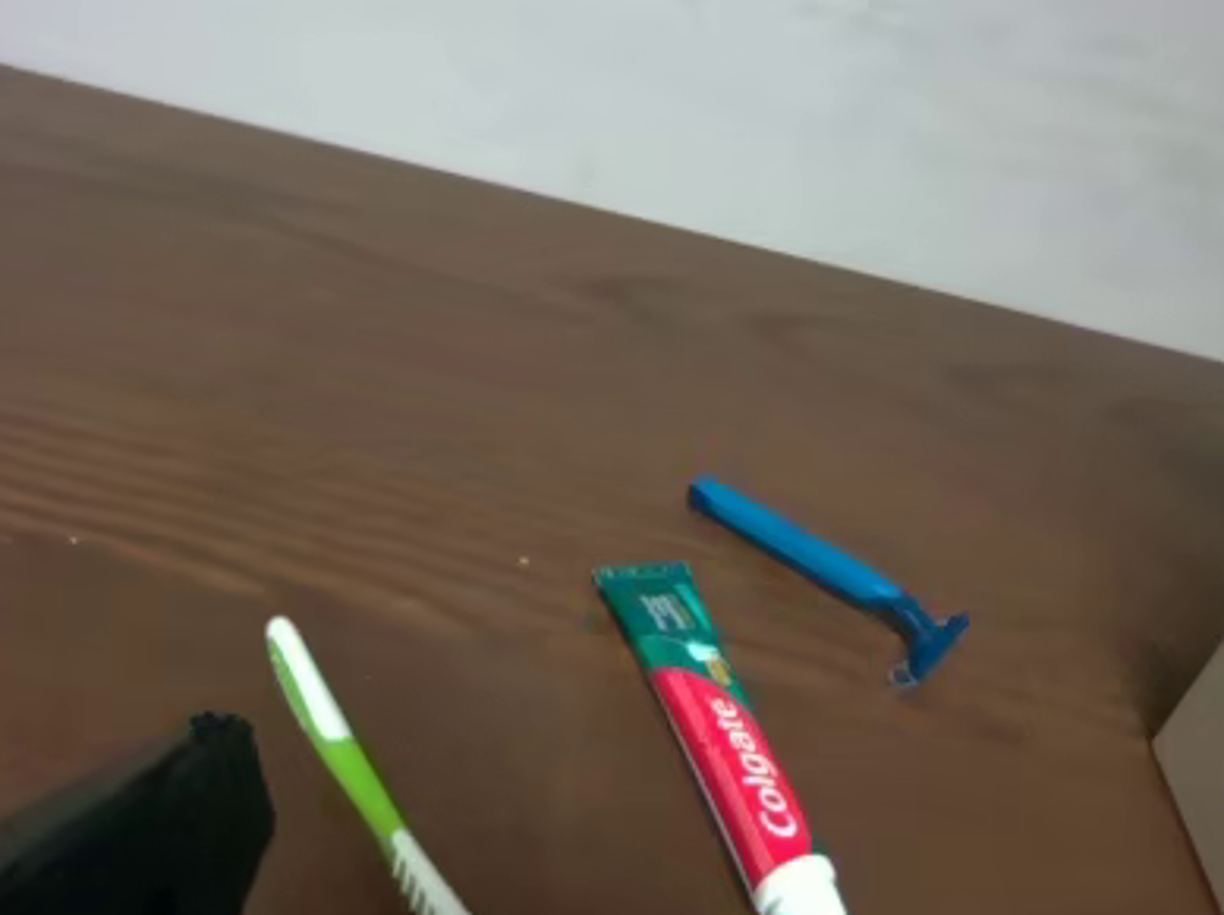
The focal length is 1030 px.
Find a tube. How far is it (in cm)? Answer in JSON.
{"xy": [649, 589], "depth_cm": 33.4}
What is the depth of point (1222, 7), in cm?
53.3
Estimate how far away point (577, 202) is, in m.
0.610
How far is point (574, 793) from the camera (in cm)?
27.8
